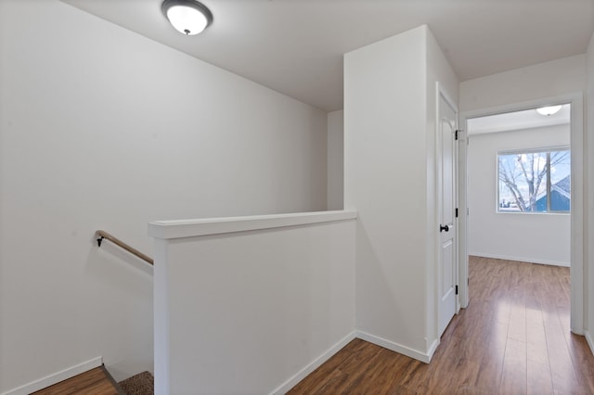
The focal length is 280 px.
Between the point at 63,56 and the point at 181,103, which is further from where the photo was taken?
the point at 181,103

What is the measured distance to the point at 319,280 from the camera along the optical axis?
2141 millimetres

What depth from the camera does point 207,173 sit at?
110 inches

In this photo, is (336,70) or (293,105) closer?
(336,70)

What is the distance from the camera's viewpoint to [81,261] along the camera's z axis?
1.97 metres

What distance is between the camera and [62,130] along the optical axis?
1.91m

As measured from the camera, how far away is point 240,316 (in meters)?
1.57

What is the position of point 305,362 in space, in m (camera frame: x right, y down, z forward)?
(0.06, 1.17, 2.01)

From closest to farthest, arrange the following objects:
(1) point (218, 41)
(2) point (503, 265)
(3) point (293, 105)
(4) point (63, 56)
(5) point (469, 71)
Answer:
(4) point (63, 56) < (1) point (218, 41) < (5) point (469, 71) < (3) point (293, 105) < (2) point (503, 265)

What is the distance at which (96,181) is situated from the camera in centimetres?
205

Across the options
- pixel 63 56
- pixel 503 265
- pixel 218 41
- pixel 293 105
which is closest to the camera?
pixel 63 56

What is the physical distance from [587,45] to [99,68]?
399 cm

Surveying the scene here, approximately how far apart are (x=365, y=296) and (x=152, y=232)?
189cm

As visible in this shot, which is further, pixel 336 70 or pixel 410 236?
pixel 336 70

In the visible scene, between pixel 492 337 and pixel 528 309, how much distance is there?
3.43 ft

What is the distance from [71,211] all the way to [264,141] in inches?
79.4

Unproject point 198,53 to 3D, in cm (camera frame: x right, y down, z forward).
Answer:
(-91, -133, 260)

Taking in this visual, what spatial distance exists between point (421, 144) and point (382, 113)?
429 mm

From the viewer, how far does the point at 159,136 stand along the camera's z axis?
2416mm

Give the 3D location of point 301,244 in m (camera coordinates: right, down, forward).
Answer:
(0.03, 0.32, 1.95)

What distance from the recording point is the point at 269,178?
3.47 meters

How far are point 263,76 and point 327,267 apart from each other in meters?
2.18

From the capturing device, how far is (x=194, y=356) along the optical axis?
4.45 ft
